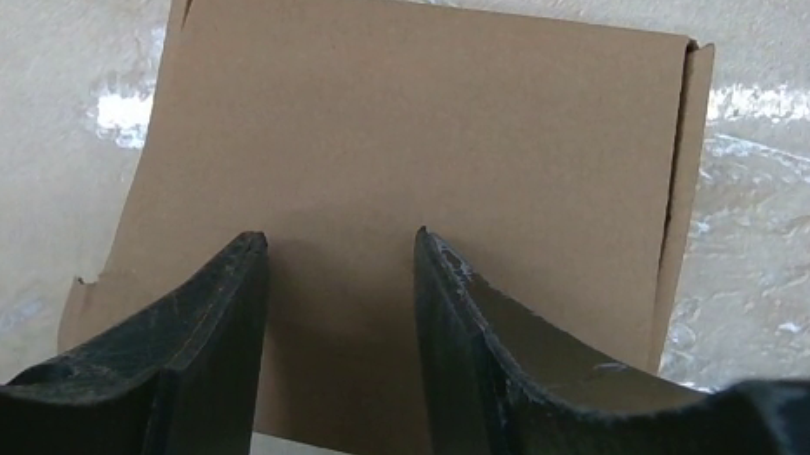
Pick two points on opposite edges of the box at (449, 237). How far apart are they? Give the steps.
Actual size: about 12.8 cm
Endpoints: (129, 196), (679, 268)
Size in the image = sqrt((679 - 129)^2 + (268 - 196)^2) = 555 px
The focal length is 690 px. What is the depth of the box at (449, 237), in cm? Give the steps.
Depth = focal length * actual size / size in the image = 690 * 12.8 / 555 = 15.9 cm
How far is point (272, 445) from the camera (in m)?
0.20
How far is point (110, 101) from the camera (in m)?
0.21
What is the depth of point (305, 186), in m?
0.16
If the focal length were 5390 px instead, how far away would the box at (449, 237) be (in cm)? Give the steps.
Depth = focal length * actual size / size in the image = 5390 * 12.8 / 555 = 124.3 cm
